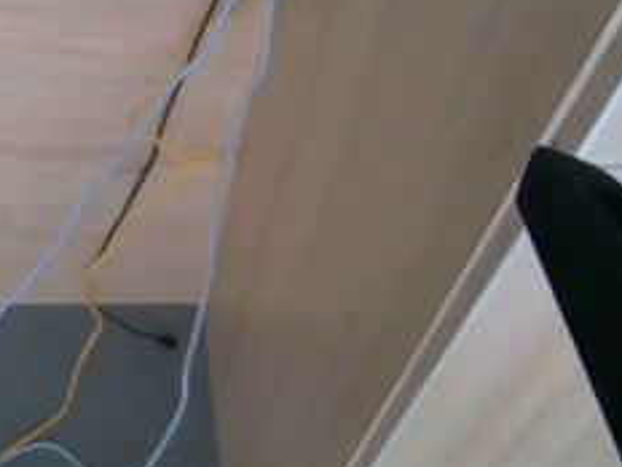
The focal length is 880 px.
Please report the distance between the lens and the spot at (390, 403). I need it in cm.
60.3 centimeters or so.

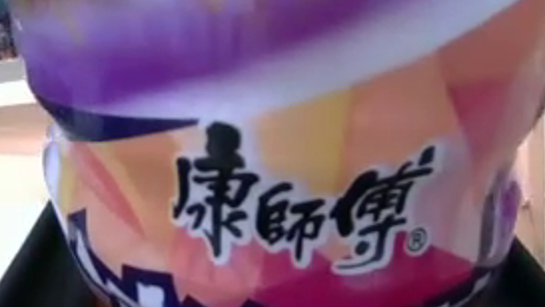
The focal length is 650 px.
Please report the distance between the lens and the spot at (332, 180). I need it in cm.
6.5 centimeters or so.

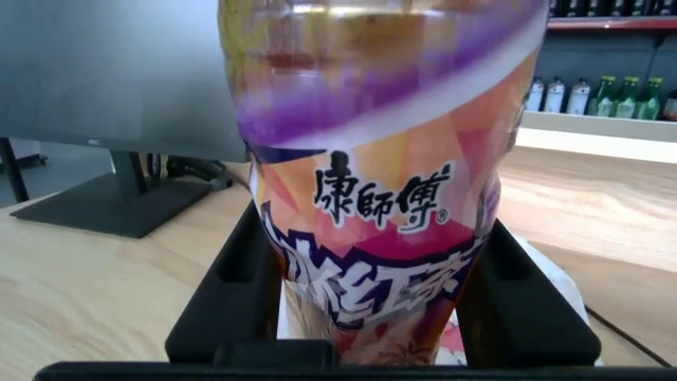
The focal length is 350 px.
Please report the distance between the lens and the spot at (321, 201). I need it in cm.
6.9 centimeters or so.

